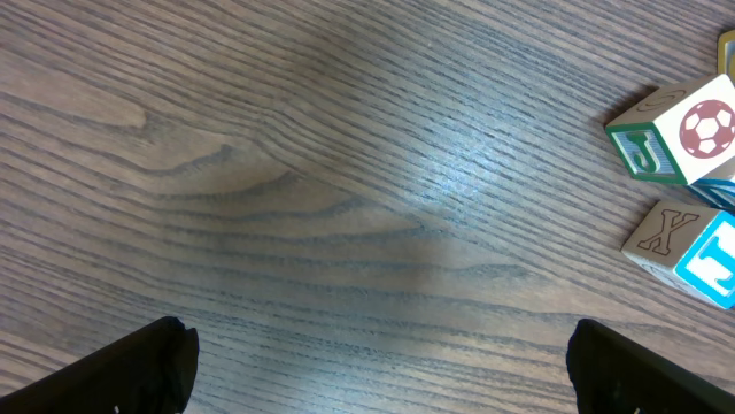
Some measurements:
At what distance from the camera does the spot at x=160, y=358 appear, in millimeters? 81 mm.
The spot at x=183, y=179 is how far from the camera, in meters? 0.17 m.
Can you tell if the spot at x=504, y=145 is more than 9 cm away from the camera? Yep.
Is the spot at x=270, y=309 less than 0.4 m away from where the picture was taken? Yep.
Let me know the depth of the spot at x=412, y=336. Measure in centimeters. 18 cm.
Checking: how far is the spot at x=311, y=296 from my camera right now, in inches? 7 in.
